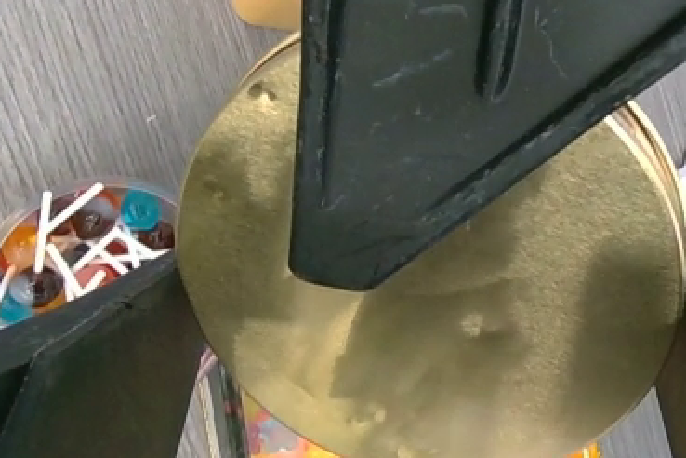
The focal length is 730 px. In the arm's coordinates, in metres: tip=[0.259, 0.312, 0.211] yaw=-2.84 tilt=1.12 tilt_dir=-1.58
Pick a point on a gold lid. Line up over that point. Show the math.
Gold lid: at (504, 349)
Where the gripper would land: (422, 269)
Error right in the picture ~ -0.005 m, after correcting for the viewing angle (in raw pixels, the point is right of the landing spot)
Error up in the picture ~ -0.014 m
Picture right, in the arm's axes = (cos(yaw), sin(yaw)) = (cos(-2.84), sin(-2.84)) = (-0.955, -0.297)
Picture up, in the arm's axes = (-sin(yaw), cos(yaw)) = (0.297, -0.955)
Move = error right * picture right + error up * picture up = -0.005 * (-0.955, -0.297) + (-0.014) * (0.297, -0.955) = (0.001, 0.015) m
Goal = tip + move = (0.259, 0.312) + (0.001, 0.015) = (0.260, 0.327) m
Distance to move = sqrt(0.001**2 + 0.015**2) = 0.015 m
Lined up to begin with (within 0.02 m)? 0.015 < 0.02, so yes
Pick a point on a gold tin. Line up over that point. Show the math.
Gold tin: at (266, 4)
Where the gripper would land: (422, 269)
Error right in the picture ~ 0.017 m, after correcting for the viewing angle (in raw pixels, the point is left of the landing spot)
Error up in the picture ~ 0.117 m
Picture right, in the arm's axes = (cos(yaw), sin(yaw)) = (cos(-2.84), sin(-2.84)) = (-0.955, -0.297)
Picture up, in the arm's axes = (-sin(yaw), cos(yaw)) = (0.297, -0.955)
Move = error right * picture right + error up * picture up = 0.017 * (-0.955, -0.297) + 0.117 * (0.297, -0.955) = (0.019, -0.117) m
Goal = tip + move = (0.259, 0.312) + (0.019, -0.117) = (0.278, 0.195) m
Distance to move = sqrt(0.019**2 + (-0.117)**2) = 0.119 m
Lined up to begin with (within 0.02 m)? 0.119 >= 0.02, so no
